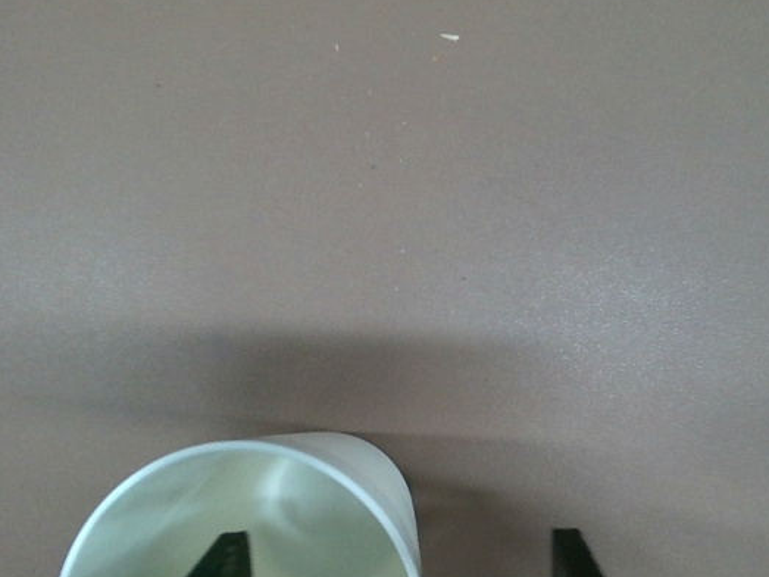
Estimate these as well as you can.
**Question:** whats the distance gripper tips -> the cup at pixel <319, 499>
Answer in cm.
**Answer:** 4.0

